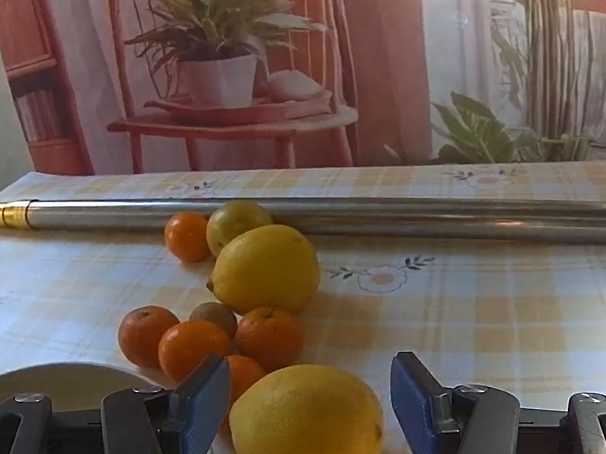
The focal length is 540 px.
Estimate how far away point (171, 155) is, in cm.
94.1
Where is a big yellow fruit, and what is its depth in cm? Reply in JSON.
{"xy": [309, 425], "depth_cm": 18.6}
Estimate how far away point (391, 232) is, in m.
0.371
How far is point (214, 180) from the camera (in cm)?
53.6
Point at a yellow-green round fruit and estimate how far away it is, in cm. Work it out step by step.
Location: (245, 211)
Endpoints: (207, 238), (260, 206)
Size in the image = √((260 − 207)² + (238 − 206)²) = 62 px
Real size ≈ 4.3 cm
Distance from the camera = focal length × real size ÷ size in the image = 540 × 4.3 ÷ 62 = 37.5 cm
